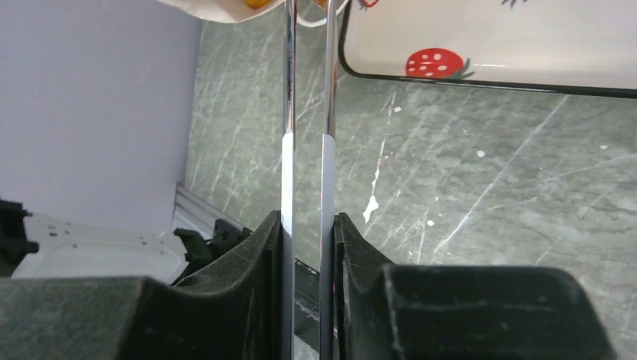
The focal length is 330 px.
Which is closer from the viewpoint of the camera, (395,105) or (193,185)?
(395,105)

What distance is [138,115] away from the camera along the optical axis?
0.677 metres

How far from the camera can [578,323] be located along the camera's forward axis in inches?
1.19

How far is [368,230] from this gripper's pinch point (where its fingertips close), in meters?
0.295

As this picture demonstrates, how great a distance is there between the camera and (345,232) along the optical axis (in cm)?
11.3

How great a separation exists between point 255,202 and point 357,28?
33.8 cm

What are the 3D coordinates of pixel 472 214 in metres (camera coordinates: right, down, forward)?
(0.157, 0.039, 0.346)

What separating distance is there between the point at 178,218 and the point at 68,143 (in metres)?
0.274

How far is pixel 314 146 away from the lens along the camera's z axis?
1.615ft

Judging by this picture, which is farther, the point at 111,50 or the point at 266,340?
the point at 111,50

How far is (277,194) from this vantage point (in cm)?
55.0

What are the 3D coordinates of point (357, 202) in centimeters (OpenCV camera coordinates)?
(4.5, 3.2, 44.4)

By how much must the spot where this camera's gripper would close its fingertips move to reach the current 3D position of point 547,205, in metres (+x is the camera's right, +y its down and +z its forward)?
(0.213, 0.006, 0.152)

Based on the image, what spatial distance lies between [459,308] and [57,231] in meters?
0.436

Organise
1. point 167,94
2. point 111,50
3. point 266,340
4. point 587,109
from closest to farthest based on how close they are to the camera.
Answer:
point 266,340, point 587,109, point 111,50, point 167,94

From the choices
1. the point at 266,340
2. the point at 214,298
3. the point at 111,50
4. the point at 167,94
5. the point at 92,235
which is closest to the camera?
the point at 214,298

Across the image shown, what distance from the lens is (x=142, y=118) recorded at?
2.246 ft

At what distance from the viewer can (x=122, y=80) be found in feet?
2.102

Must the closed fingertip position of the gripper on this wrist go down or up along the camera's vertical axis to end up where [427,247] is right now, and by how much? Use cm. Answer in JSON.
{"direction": "down", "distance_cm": 6.1}

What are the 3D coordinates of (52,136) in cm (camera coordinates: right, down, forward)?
(-49.3, -7.7, 58.3)

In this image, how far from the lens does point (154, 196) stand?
0.749 m

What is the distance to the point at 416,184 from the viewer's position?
15.21 inches

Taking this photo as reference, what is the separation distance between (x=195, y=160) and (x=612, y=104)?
27.70 inches

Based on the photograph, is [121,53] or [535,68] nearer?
[535,68]

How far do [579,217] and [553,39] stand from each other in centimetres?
16.2

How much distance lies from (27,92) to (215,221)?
1.256ft

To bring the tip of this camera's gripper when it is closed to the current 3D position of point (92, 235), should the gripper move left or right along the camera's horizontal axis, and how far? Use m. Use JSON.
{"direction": "left", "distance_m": 0.263}
